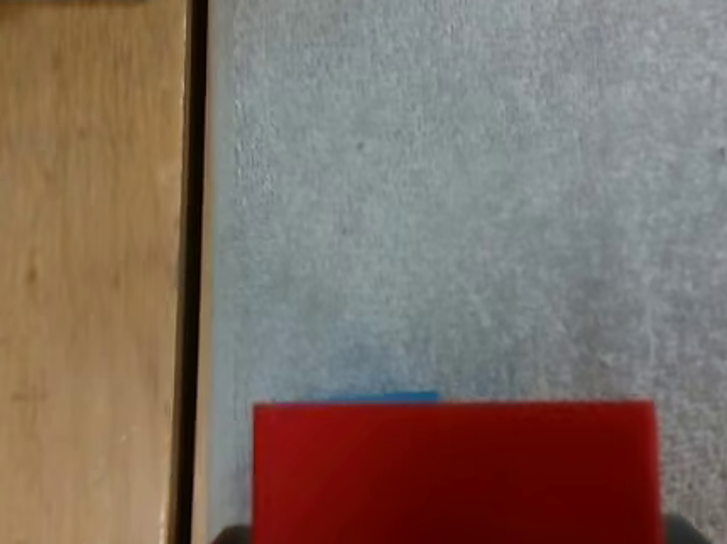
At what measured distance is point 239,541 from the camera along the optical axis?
0.102 meters

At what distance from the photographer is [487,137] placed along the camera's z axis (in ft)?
0.966

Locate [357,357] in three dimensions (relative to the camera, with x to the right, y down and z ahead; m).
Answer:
(-0.002, 0.023, 0.281)

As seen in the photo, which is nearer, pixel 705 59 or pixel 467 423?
pixel 467 423

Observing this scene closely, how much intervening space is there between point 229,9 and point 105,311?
9.6 centimetres

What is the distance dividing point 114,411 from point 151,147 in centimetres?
7.5

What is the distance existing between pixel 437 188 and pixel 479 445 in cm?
20.1

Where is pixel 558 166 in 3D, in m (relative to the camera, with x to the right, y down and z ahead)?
(0.055, -0.030, 0.291)

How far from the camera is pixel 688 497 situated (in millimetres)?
268

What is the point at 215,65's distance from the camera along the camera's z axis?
30.4 centimetres

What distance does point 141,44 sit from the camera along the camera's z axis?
30.3 centimetres

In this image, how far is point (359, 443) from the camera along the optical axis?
9.5 cm

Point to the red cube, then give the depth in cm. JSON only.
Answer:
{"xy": [455, 531], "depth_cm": 9.3}

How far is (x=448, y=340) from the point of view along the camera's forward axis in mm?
281

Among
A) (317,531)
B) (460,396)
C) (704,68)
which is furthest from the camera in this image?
(704,68)

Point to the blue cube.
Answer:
(384,397)

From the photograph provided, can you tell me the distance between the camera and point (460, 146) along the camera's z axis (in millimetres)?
294

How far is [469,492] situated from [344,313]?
0.191 metres
